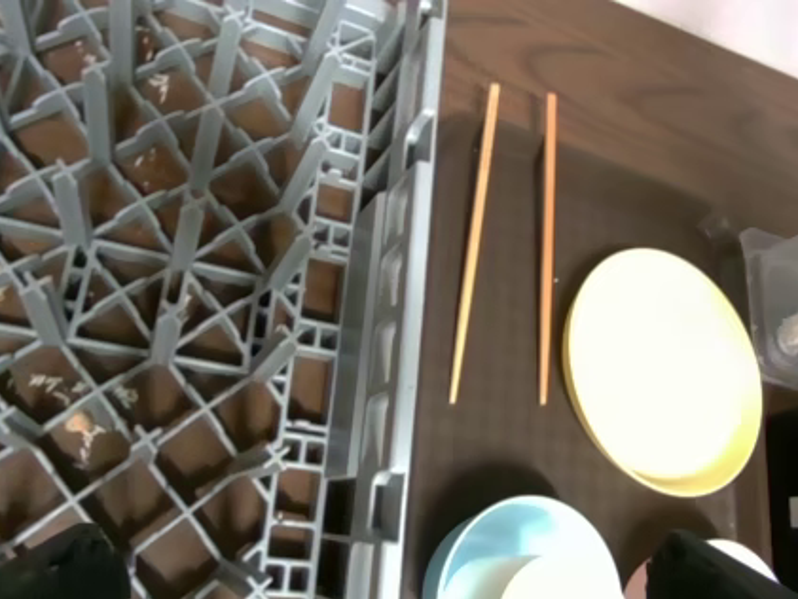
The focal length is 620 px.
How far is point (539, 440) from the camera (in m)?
0.41
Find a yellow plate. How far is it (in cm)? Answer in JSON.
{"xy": [662, 370], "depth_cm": 47.0}
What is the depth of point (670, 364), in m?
0.47
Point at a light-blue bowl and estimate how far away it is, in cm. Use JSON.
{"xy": [525, 527], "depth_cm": 35.8}
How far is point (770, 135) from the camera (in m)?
0.60
